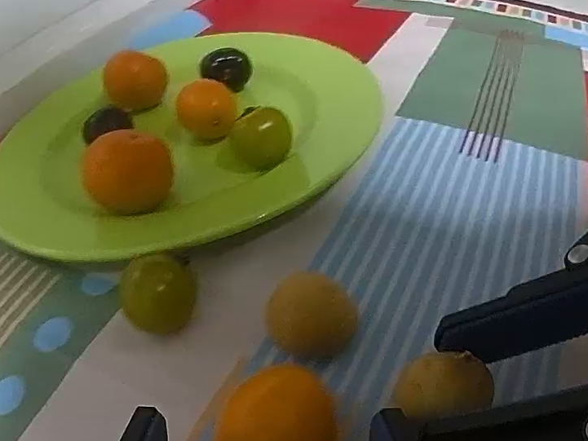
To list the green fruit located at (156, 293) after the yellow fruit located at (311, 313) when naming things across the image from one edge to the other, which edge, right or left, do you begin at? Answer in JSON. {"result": "right"}
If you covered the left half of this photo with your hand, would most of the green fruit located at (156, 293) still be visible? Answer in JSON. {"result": "no"}
